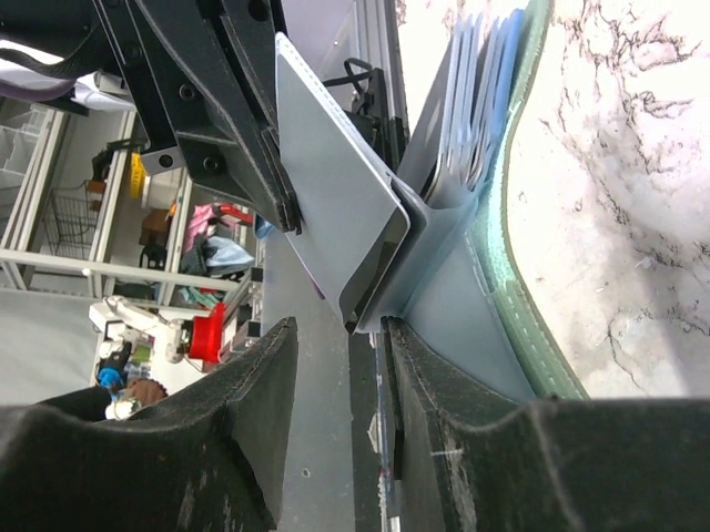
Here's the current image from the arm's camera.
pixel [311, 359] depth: 58.8 cm
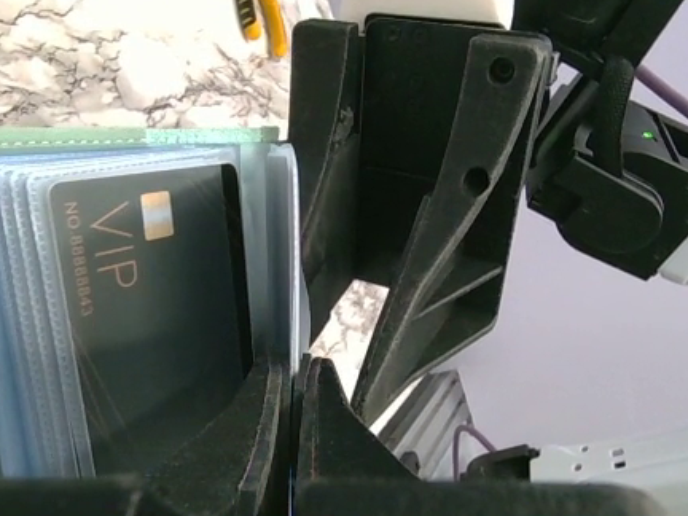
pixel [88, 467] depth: 13.6 cm
